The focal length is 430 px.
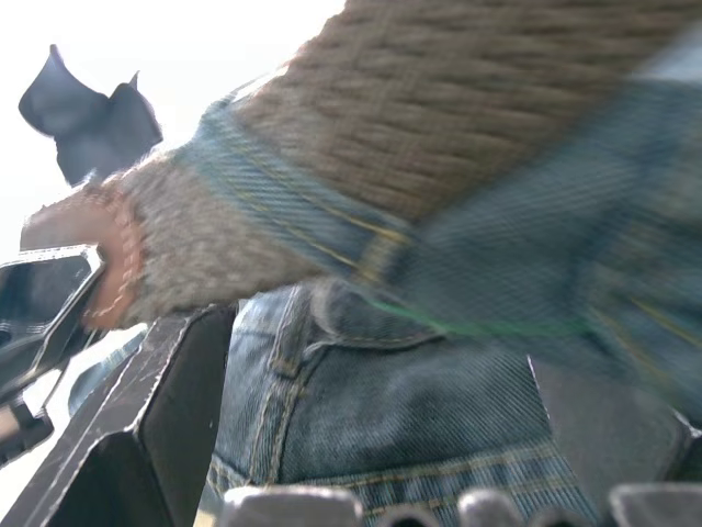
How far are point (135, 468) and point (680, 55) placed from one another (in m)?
0.105

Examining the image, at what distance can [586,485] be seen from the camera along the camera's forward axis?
0.075 meters

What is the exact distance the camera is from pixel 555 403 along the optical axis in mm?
82

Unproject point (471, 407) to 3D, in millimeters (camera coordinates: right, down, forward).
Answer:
(38, 46, 136)

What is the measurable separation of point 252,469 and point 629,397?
14.7cm

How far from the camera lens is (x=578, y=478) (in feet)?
0.254

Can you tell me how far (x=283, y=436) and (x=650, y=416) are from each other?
0.454 feet

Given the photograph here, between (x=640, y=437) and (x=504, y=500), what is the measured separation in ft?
0.093

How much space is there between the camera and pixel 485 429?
0.131 m

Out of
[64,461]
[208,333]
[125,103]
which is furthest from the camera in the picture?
[125,103]

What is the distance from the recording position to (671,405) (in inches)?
2.76

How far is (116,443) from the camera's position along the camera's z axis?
0.189 ft

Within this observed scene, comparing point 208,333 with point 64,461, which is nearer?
point 64,461

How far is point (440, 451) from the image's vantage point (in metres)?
0.134

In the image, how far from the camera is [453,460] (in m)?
0.131

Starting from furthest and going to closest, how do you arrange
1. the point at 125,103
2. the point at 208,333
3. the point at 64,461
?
the point at 125,103
the point at 208,333
the point at 64,461

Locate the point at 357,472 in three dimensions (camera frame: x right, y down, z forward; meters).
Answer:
(0.002, 0.071, 0.146)

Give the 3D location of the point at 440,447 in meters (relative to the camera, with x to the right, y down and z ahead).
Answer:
(0.028, 0.058, 0.135)

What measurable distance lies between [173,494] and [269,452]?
4.50 inches

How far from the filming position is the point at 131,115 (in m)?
0.844

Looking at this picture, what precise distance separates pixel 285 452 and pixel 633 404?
0.133m

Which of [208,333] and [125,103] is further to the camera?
[125,103]
